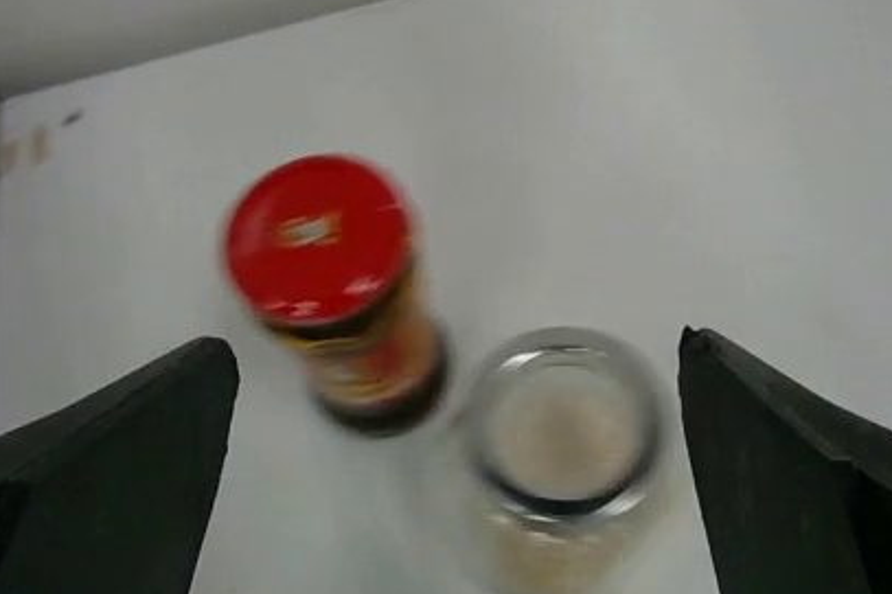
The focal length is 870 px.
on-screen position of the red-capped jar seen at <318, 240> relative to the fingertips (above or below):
above
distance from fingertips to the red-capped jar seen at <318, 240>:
15.3 centimetres
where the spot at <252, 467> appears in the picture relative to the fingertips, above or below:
below
